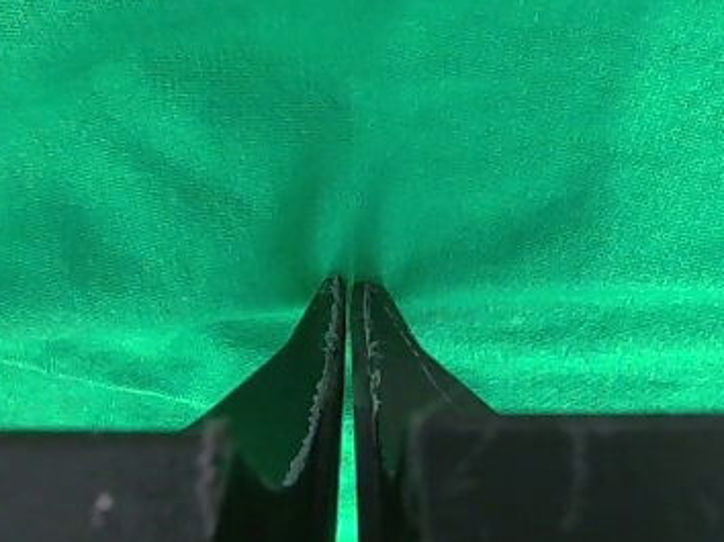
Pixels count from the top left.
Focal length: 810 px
Which way to the fabric at (663, 129) from the tool tip, left or right? Reply in plain English.
Right, I think.
Tell me the distance from the viewpoint to the fabric at (663, 129). Reply in plain English.
Approximately 12.5 centimeters.
